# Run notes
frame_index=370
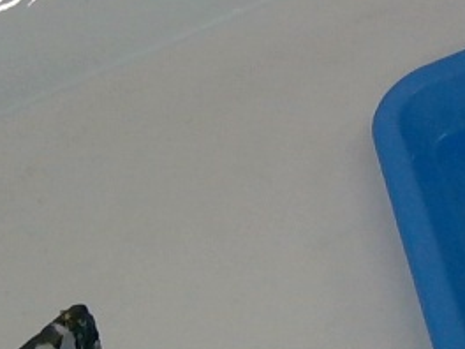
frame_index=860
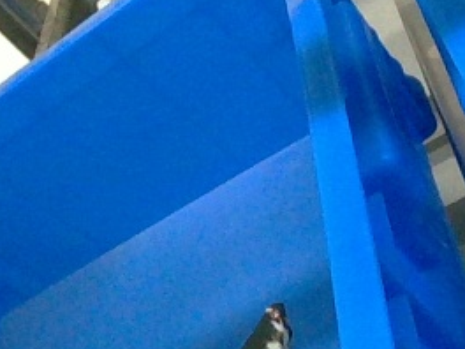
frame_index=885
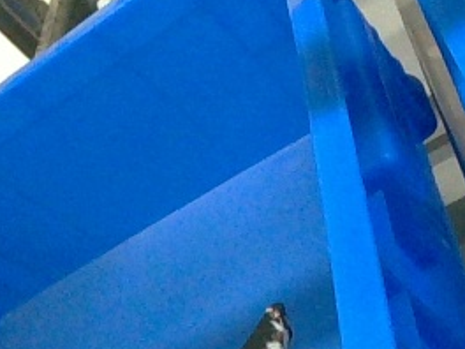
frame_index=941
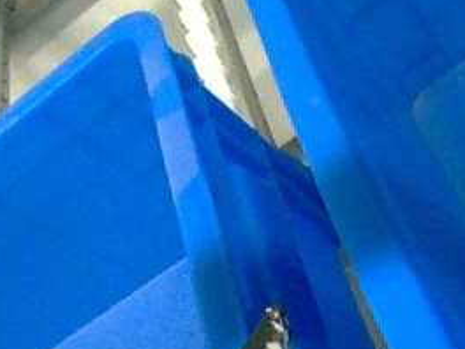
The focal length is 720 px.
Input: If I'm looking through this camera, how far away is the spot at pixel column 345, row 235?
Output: around 20cm
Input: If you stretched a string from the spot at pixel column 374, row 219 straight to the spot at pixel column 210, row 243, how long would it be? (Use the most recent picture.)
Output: around 6cm
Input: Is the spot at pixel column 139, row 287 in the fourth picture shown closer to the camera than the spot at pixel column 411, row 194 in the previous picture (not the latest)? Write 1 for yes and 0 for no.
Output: 0
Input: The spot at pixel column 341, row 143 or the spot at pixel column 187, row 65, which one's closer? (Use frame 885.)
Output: the spot at pixel column 341, row 143
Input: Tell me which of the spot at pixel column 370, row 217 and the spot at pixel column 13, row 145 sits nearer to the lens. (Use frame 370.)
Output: the spot at pixel column 370, row 217
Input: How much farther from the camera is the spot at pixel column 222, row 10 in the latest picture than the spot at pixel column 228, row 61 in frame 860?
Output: 24cm
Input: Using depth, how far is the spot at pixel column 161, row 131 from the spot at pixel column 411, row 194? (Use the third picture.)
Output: around 25cm
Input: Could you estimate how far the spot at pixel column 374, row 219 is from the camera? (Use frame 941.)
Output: around 20cm
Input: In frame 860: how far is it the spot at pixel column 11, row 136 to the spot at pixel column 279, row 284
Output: around 20cm
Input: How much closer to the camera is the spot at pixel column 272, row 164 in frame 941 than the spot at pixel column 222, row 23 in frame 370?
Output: 18cm
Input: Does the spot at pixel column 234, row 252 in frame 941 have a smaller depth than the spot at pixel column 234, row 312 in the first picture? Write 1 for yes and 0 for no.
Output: 1
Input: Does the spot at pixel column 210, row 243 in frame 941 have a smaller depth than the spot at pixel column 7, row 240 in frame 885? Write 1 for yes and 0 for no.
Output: 1
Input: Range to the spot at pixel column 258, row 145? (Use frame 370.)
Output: around 41cm
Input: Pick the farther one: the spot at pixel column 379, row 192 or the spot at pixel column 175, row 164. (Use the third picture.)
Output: the spot at pixel column 175, row 164
